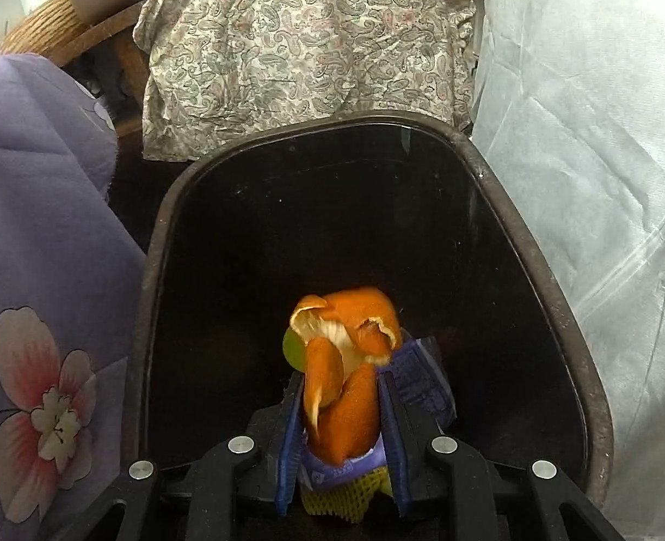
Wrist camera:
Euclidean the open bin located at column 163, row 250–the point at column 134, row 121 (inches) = 27.7
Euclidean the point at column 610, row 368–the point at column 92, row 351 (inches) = 14.8
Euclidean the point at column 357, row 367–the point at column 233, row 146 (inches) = 7.7
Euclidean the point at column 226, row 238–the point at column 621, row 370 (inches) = 11.7
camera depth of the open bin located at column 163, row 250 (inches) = 7.1
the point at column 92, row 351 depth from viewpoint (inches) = 8.5
